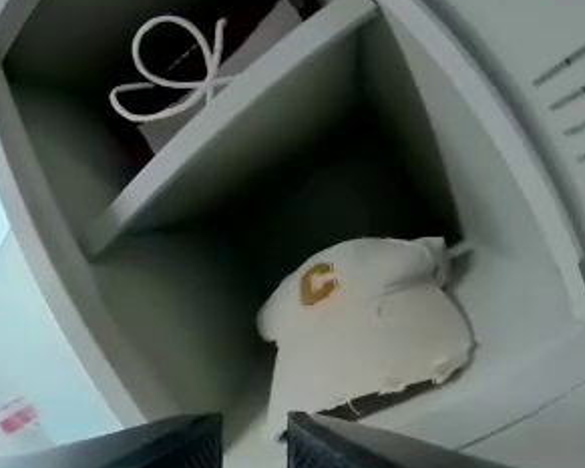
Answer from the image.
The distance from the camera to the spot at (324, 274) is 22.9 cm.
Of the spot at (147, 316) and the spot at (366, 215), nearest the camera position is the spot at (147, 316).
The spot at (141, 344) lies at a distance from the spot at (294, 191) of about 35.1 cm.
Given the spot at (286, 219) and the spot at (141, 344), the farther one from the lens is the spot at (286, 219).
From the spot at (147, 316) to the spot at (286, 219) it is 31.0 cm.
